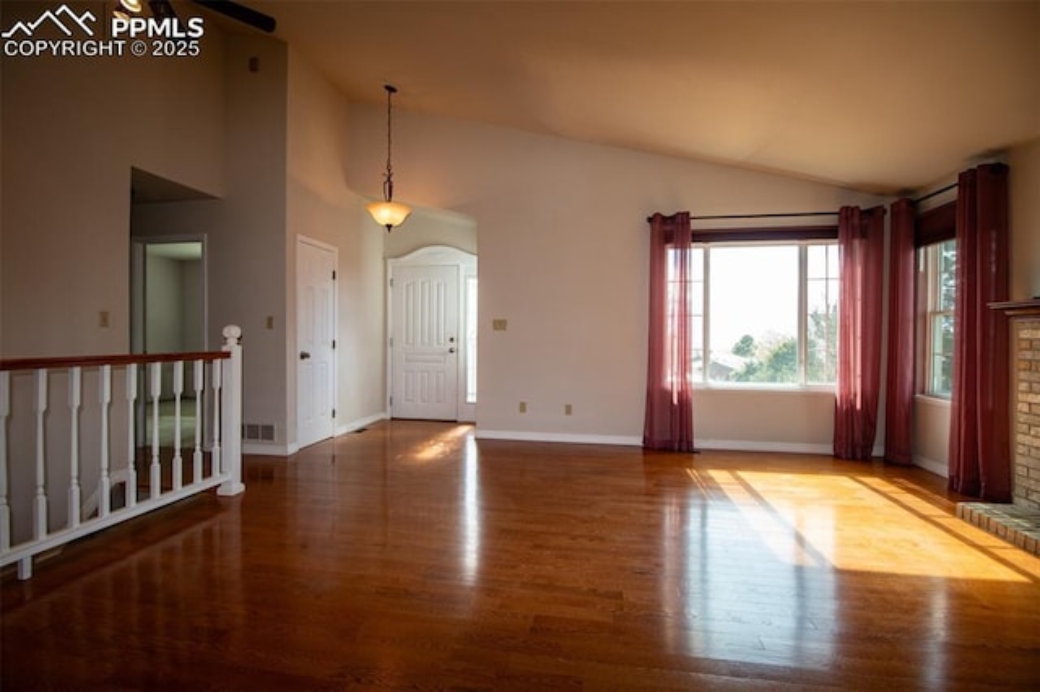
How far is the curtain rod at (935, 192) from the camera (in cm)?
436.3
